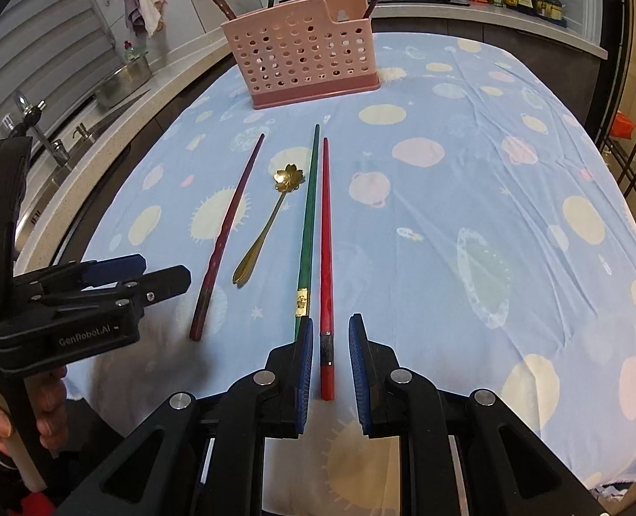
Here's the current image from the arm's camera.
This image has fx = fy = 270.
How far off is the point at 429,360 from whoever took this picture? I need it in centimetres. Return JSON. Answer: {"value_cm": 13.8}
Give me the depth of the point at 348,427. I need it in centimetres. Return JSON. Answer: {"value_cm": 12.8}
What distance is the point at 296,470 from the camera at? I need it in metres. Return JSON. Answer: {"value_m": 0.119}
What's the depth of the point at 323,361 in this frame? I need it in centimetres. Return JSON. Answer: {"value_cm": 15.1}
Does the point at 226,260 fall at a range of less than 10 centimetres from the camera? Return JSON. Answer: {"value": false}
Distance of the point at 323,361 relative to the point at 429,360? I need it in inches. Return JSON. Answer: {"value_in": 2.4}
